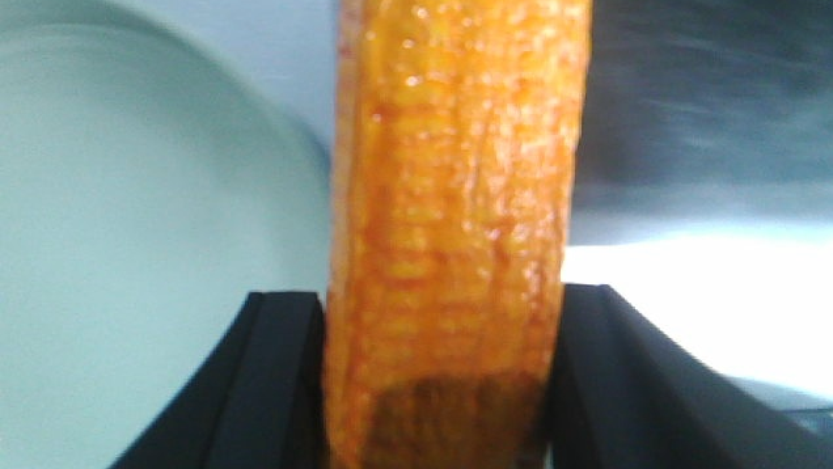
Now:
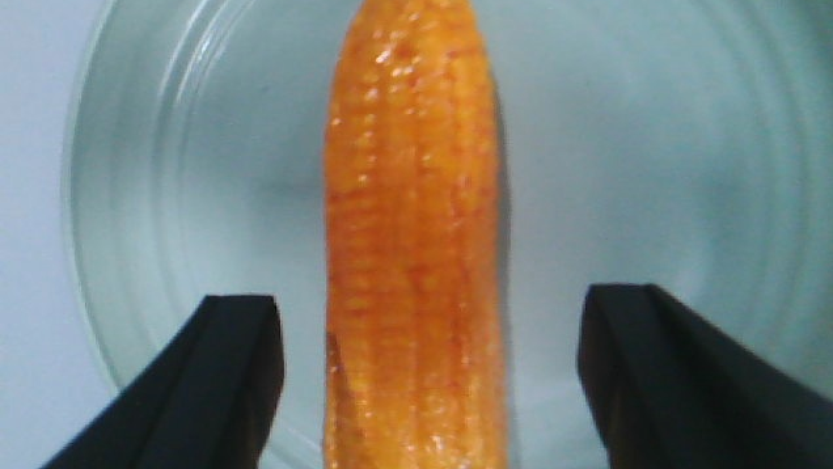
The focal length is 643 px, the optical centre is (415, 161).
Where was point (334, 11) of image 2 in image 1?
out of view
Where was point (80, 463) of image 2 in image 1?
on the gripper
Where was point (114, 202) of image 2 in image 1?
out of view
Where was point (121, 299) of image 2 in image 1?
out of view
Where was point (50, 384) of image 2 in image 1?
out of view
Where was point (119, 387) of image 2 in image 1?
out of view
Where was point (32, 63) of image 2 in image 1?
out of view
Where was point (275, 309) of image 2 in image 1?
on the gripper
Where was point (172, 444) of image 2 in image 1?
on the gripper
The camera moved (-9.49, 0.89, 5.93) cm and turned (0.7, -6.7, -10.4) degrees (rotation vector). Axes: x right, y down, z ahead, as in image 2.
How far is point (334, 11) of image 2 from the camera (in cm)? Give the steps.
Same point in image 1: out of view, so can't triangulate
Depth ≈ 17.1 cm
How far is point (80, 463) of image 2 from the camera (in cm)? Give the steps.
Same point in image 1: it moves with the camera, so can't triangulate
Depth ≈ 7.1 cm
